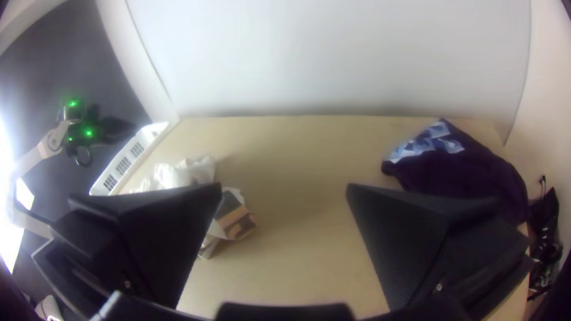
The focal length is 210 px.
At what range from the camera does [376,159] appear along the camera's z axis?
16.19 inches

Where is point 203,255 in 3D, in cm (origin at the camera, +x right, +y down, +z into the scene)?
(-16.0, 23.4, 32.6)

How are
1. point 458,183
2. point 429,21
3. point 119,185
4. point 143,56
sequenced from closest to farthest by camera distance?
point 458,183
point 429,21
point 119,185
point 143,56

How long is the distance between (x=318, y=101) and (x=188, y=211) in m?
0.73

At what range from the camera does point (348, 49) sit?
0.58 meters

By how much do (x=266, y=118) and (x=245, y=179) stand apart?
9.86 inches

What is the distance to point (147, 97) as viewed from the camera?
1330 mm

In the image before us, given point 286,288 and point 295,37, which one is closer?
point 286,288

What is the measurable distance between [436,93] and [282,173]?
0.57m

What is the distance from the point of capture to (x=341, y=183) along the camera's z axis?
39.2cm

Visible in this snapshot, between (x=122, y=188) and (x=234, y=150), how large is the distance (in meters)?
0.53

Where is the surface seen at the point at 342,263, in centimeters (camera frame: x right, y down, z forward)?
(8.8, 20.0, 26.8)

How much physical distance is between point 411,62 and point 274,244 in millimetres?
619

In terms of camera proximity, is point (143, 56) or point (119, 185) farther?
point (143, 56)

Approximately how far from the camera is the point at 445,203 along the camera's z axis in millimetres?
48

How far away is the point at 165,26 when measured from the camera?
78.4cm

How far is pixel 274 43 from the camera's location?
66.5 centimetres

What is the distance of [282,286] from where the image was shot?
0.26m

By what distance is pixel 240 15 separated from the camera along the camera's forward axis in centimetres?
63.0

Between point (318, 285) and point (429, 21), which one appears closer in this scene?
point (318, 285)

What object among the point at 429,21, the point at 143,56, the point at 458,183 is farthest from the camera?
the point at 143,56

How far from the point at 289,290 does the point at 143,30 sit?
1.34 metres

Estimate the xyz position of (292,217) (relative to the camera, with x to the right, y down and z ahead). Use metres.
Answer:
(0.013, 0.152, 0.364)
